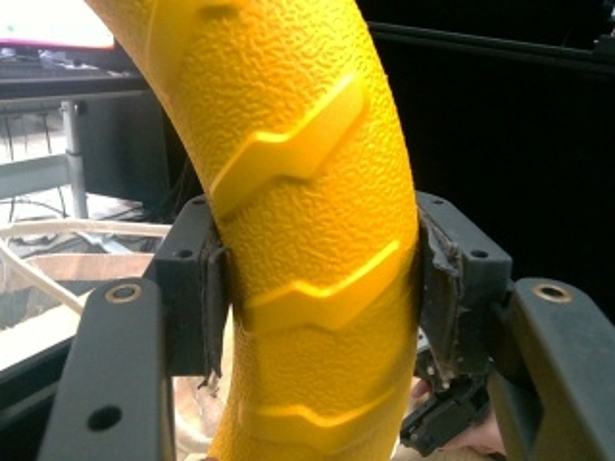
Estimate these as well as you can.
Q: What's farther from the viewpoint: the spot at 592,248 or the spot at 139,139? Reply in plain English.
A: Between the spot at 592,248 and the spot at 139,139, the object deeper in the scene is the spot at 139,139.
Q: Range to the spot at 414,41? Measure in cm. Reply in plain English.
A: The spot at 414,41 lies at roughly 113.4 cm from the camera.
Q: Give the depth of the spot at 156,214 relative to the camera. Measure in cm. Reply in plain English.
A: The spot at 156,214 lies at roughly 206.4 cm from the camera.
Q: Order the spot at 602,258 and the spot at 271,133 by distance to the camera: which is closest? Reply in plain English.
A: Between the spot at 602,258 and the spot at 271,133, the one closer to the camera is the spot at 271,133.
Q: What depth does the camera see the spot at 529,41 at? Measure in cm. Reply in plain English.
A: In camera coordinates, the spot at 529,41 has a depth of 103.1 cm.
Q: How far is the spot at 414,41 away from the spot at 529,41? Measure in cm. Reply in plain English.
A: The estimated distance from the spot at 529,41 to the spot at 414,41 is 27.6 cm.
